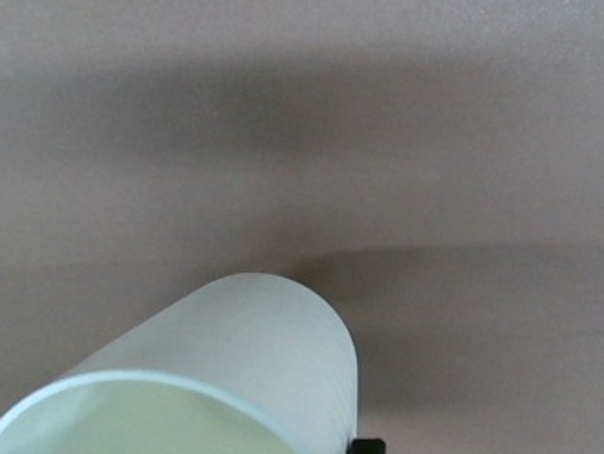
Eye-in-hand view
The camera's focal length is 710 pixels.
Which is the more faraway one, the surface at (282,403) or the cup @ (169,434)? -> The cup @ (169,434).
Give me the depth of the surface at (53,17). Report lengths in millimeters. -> 215 millimeters.
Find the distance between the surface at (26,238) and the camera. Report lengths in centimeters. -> 23.6 centimeters.
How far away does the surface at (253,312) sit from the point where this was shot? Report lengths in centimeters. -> 17.6 centimeters.
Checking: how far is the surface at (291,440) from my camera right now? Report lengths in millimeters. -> 131 millimeters.
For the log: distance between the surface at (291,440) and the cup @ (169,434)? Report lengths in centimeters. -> 8.3 centimeters.
